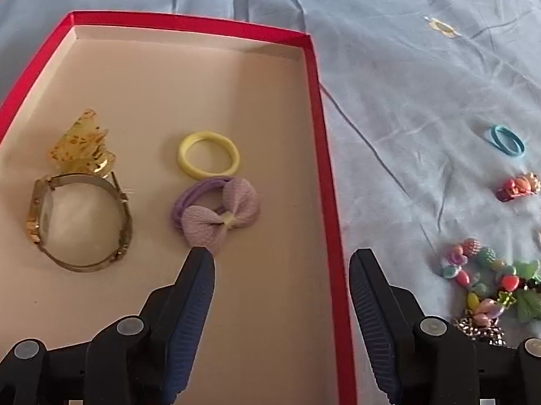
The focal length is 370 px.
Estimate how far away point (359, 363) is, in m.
0.168
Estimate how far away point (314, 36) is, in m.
0.344
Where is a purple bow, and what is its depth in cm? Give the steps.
Location: (204, 225)
Opposite edges: (184, 233), (250, 183)
Apparent span = sqrt((250 - 184)**2 + (233 - 183)**2) = 83 px
Actual span ~ 4.6 cm
Distance = focal length * actual span / apparent span = 370 * 4.6 / 83 = 20.5 cm
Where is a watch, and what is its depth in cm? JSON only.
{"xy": [39, 206], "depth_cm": 15.9}
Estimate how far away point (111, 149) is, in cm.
21.5
